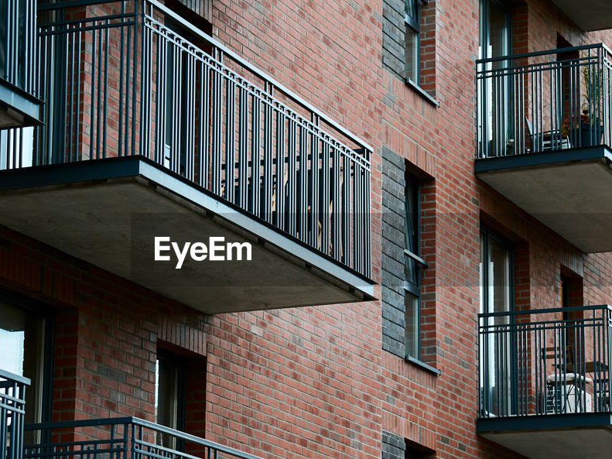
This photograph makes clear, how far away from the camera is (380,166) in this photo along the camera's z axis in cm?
1705

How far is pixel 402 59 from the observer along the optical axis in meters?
18.0

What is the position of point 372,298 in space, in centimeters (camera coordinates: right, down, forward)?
(58, 60, 1458)

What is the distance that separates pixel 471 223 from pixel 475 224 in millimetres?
109

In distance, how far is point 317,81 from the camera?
16.3m

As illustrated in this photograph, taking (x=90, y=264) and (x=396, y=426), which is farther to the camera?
(x=396, y=426)

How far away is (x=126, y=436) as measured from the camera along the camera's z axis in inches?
441

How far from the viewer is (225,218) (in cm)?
1232

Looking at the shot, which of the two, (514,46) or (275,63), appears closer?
(275,63)

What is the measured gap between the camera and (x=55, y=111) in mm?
12233

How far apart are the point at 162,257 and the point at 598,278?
10653 mm

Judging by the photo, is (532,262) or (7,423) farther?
(532,262)

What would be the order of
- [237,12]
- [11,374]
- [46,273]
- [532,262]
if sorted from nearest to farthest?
1. [11,374]
2. [46,273]
3. [237,12]
4. [532,262]

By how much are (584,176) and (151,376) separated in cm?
750

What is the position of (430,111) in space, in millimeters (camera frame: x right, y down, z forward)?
(1360, -1284, 18384)

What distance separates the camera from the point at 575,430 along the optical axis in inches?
718

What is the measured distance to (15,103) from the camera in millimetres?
10256

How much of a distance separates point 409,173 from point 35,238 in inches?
262

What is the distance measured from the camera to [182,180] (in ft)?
38.6

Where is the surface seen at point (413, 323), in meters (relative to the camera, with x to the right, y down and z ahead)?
(1.15, 1.00, 17.93)

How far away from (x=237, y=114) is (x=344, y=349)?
2.90 m

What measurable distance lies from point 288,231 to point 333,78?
350cm

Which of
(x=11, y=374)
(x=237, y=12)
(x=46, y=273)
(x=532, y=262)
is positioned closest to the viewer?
(x=11, y=374)
